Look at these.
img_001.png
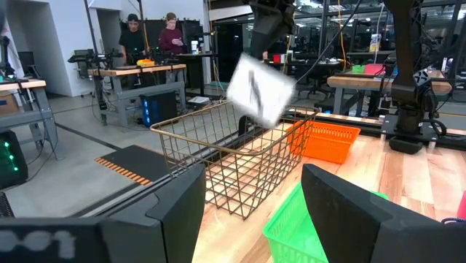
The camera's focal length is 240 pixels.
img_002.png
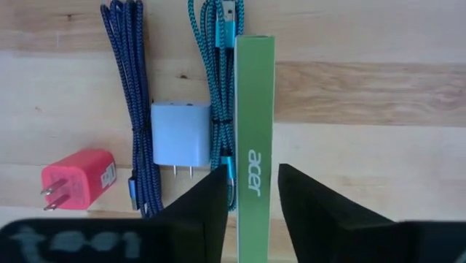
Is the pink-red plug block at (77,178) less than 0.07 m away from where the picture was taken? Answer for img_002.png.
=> no
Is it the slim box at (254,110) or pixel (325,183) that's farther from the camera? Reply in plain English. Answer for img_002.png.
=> Of the slim box at (254,110) and pixel (325,183), the one with the larger depth is pixel (325,183).
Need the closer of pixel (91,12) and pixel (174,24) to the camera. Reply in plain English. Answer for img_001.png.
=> Of pixel (91,12) and pixel (174,24), nearest the camera position is pixel (174,24).
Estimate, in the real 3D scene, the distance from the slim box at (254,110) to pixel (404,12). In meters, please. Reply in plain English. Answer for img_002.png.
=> The real-world distance between the slim box at (254,110) and pixel (404,12) is approximately 0.14 m.
